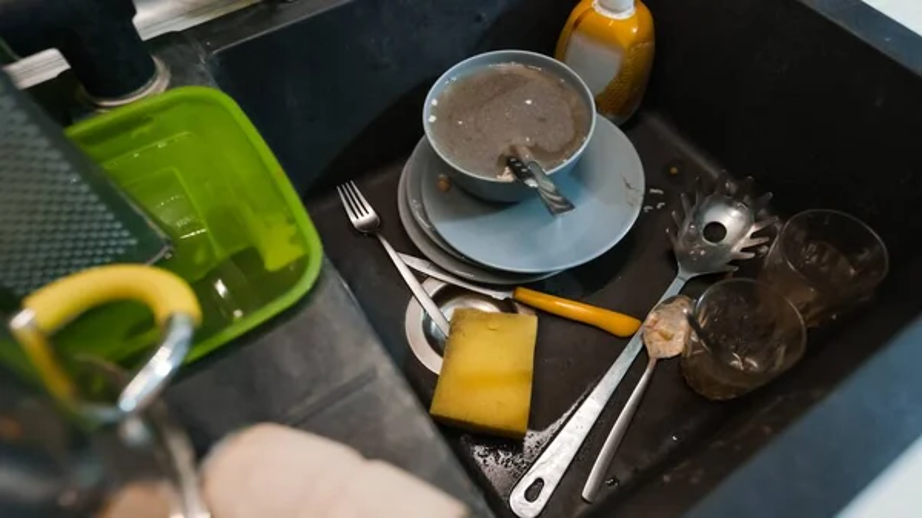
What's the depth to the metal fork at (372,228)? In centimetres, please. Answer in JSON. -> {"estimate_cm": 88.7}
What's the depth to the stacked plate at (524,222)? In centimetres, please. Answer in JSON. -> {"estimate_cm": 84.5}
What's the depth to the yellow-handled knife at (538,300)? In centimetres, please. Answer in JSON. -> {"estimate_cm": 83.6}
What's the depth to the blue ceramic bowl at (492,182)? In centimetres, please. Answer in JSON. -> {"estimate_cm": 79.6}
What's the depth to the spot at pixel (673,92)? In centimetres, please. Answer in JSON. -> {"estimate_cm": 93.6}
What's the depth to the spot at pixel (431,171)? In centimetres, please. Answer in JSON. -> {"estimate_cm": 87.2}
